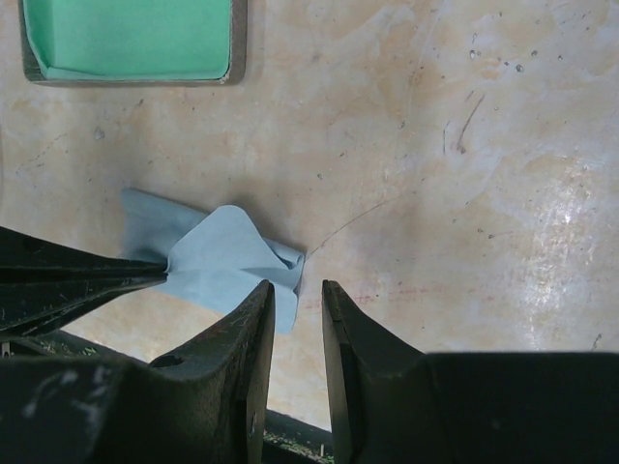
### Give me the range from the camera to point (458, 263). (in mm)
189

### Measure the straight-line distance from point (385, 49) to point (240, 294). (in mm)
161

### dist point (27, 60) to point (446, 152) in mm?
274

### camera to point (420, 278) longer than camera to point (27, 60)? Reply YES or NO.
NO

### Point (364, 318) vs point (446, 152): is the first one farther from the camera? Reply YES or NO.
NO

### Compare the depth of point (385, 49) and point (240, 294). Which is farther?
point (240, 294)

